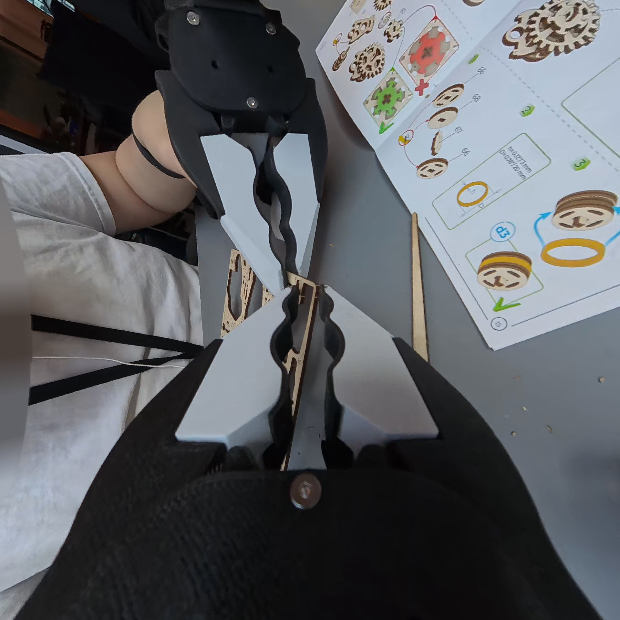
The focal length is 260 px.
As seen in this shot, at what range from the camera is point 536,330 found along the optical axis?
115 millimetres

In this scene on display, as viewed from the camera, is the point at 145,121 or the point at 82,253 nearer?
the point at 145,121

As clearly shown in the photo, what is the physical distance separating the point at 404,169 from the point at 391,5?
0.378 ft

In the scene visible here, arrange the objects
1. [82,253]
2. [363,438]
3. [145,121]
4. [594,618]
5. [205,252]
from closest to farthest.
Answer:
1. [594,618]
2. [363,438]
3. [145,121]
4. [82,253]
5. [205,252]

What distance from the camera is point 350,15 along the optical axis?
0.705 ft

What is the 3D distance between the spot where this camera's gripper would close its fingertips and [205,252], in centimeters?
28.0

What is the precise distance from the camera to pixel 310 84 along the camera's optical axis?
0.518 feet

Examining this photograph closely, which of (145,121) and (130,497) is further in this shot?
(145,121)

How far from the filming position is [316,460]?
0.195 m

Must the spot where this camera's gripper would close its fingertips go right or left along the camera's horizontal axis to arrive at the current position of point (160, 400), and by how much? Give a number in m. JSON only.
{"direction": "left", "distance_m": 0.040}

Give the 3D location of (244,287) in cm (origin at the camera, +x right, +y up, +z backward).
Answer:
(-5.4, 1.8, -21.6)

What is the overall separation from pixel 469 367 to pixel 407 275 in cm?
6.1

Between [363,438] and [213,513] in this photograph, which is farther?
[363,438]

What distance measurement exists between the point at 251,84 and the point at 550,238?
167 mm

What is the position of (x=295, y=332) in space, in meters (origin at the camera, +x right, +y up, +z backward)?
(-0.012, -0.019, -0.215)

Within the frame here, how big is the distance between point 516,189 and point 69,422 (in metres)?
0.381

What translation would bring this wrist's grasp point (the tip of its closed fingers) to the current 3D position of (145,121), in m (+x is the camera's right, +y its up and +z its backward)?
(-0.120, 0.126, -0.039)

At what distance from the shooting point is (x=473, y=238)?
137 millimetres

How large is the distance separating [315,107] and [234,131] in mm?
52

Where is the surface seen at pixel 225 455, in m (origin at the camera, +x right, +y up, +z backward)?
(-0.020, -0.034, -0.061)

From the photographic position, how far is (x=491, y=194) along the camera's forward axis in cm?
13.2

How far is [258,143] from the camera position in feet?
0.554

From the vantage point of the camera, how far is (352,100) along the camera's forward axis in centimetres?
18.8

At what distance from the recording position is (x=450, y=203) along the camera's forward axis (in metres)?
0.146

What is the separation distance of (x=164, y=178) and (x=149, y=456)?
35.6cm

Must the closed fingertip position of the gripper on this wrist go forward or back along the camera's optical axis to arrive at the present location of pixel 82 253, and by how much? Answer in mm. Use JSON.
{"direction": "forward", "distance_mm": 141}

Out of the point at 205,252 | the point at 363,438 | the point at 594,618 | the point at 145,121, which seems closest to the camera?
the point at 594,618
